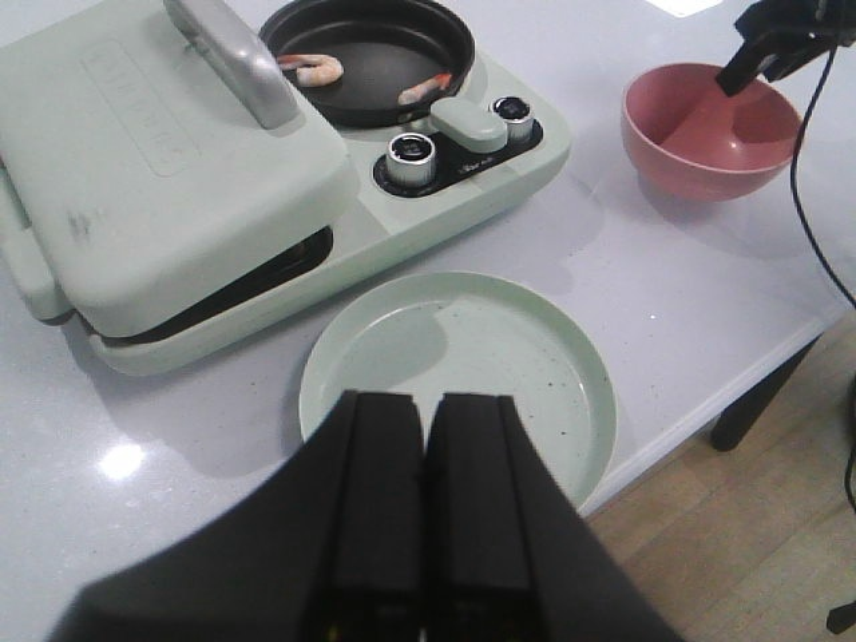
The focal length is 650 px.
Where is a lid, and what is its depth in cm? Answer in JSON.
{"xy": [158, 190], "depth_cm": 35.1}
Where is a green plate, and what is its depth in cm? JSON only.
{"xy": [425, 335], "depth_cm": 42.6}
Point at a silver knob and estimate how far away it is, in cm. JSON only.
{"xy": [411, 153], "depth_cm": 43.0}
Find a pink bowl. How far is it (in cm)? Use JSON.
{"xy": [705, 146], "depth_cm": 54.3}
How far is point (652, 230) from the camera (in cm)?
49.9
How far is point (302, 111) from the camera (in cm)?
37.2
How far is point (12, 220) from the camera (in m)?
0.37
